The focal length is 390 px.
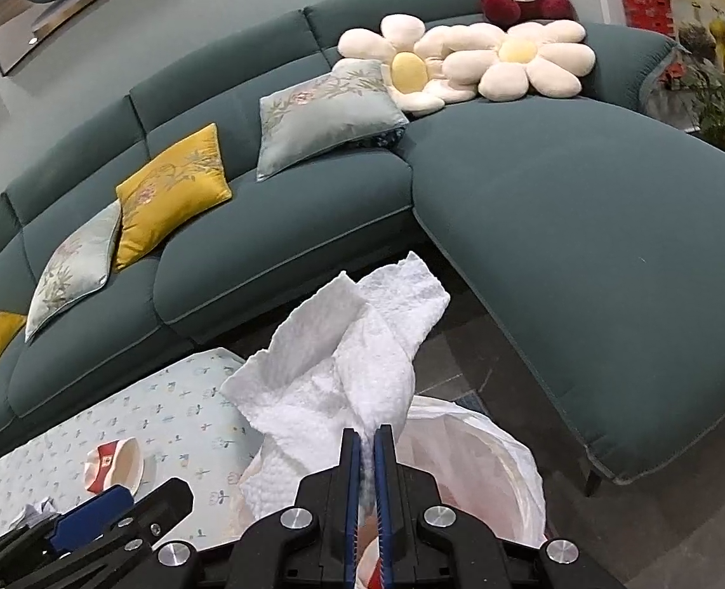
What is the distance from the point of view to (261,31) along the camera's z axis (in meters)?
1.198

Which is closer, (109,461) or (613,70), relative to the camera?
(109,461)

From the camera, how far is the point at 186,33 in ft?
3.949

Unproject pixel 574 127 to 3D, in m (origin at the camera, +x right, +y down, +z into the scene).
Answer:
(0.492, -0.411, 0.777)

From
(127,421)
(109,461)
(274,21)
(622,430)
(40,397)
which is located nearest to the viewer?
(622,430)

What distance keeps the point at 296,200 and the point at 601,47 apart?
3.553ft

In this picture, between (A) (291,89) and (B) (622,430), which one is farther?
(A) (291,89)

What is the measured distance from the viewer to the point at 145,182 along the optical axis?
42.96 inches

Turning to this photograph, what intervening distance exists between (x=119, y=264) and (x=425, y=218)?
2.891 ft

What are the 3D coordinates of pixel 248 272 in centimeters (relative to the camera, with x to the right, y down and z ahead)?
(-26.7, -5.5, 90.0)

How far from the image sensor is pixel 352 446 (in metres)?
0.112

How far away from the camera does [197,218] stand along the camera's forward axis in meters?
1.024

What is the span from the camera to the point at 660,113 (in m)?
0.881

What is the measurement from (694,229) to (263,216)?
88.8 cm

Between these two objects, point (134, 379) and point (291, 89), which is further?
point (291, 89)

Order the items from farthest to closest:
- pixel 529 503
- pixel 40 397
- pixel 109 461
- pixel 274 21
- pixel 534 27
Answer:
1. pixel 274 21
2. pixel 534 27
3. pixel 40 397
4. pixel 109 461
5. pixel 529 503

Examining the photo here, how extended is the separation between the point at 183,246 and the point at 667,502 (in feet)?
4.113

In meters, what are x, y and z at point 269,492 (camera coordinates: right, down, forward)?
(-0.036, 0.075, 0.134)

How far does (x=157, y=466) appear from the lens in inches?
15.48

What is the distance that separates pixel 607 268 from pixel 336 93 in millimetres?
862

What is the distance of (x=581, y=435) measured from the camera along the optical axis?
40.1 centimetres

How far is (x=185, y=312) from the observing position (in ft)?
2.962

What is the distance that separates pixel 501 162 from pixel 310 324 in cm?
69.9
